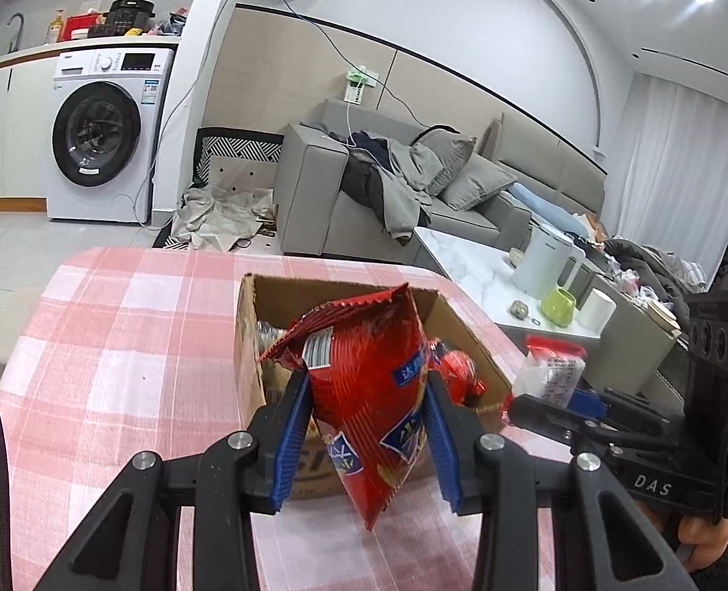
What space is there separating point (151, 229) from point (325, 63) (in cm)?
175.0

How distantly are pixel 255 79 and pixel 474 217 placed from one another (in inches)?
76.18

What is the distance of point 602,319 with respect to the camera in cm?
109.8

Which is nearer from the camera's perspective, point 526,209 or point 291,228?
point 291,228

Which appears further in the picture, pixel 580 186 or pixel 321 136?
pixel 580 186

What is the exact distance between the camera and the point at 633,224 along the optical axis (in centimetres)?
305.8

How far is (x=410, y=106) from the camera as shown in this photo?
2455 millimetres

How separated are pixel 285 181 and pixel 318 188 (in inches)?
18.02

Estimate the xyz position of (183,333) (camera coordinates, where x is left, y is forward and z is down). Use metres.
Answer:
(0.240, 0.390, 0.050)

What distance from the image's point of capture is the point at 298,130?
1846mm

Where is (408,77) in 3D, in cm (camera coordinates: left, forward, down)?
(-36.4, 230.0, -181.9)

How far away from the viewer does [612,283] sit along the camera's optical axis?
49.87 inches

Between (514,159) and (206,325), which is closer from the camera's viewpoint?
(206,325)

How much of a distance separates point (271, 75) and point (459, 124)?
1699mm

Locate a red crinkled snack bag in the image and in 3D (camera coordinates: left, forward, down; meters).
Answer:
(371, 386), at (-0.002, 0.096, 0.027)

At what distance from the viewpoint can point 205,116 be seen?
6.697 ft

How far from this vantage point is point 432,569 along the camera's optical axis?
194 mm

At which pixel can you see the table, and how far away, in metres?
(107,332), 0.336 metres

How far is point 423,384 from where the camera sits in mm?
98
